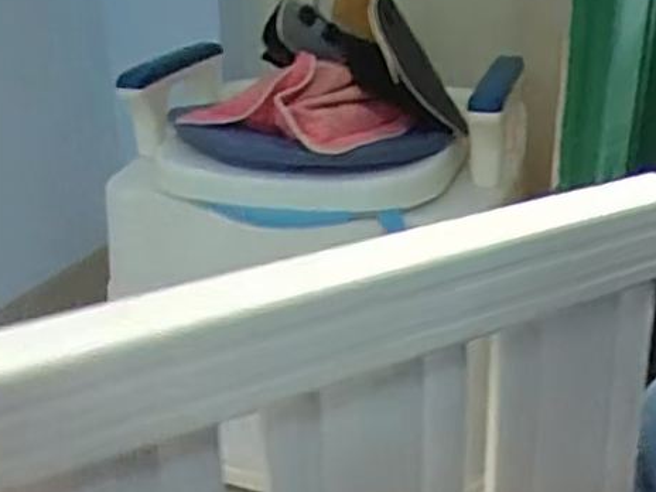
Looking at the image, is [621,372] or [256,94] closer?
[621,372]

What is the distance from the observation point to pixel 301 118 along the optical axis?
2.820 ft

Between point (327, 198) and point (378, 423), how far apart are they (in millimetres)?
515

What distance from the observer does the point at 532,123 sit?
1.069 m

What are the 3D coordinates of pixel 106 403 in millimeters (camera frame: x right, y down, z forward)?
(-70, 50, 261)

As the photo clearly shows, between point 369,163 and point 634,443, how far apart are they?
477mm

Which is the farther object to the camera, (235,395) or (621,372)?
(621,372)

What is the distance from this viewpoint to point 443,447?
373 mm

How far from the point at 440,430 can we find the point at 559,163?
406 millimetres

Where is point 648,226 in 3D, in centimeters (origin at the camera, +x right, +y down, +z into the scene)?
(14.2, -0.9, 36.8)

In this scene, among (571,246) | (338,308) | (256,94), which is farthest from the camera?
(256,94)

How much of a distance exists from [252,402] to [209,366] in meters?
0.023

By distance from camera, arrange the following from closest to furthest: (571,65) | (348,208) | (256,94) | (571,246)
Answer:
(571,246), (571,65), (348,208), (256,94)

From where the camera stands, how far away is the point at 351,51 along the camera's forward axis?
37.44 inches

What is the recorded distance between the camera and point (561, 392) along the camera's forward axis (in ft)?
1.295

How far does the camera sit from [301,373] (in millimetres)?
295

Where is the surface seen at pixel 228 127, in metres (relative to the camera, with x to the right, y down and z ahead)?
(-0.111, -0.131, 0.913)

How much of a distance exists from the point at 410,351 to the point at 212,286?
0.261 ft

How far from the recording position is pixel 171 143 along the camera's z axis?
918 mm

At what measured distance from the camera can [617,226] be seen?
0.359 m

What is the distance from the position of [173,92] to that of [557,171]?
0.540m

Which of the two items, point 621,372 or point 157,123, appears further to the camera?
point 157,123

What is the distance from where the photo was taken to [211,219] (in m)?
0.897
